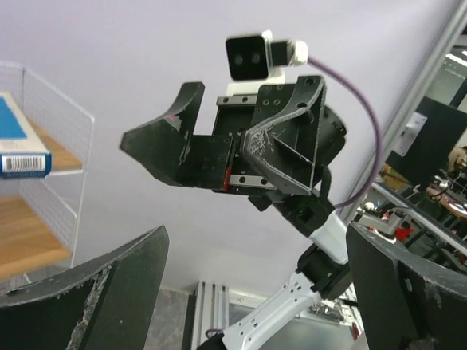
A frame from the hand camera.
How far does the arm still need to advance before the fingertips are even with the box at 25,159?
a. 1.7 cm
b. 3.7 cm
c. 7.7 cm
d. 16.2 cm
d.
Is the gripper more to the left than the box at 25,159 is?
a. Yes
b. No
b.
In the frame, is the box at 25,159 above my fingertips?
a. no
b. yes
b.
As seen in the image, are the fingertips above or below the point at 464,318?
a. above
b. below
a.
